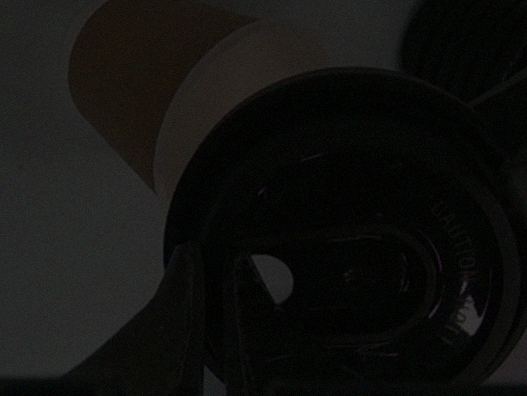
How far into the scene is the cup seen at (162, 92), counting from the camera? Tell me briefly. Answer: Looks like 22.2 cm.
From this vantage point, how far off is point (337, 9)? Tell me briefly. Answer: Somewhere near 39.4 cm.
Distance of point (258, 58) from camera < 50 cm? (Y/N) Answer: Y
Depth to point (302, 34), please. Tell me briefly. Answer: 23.5 cm from the camera.
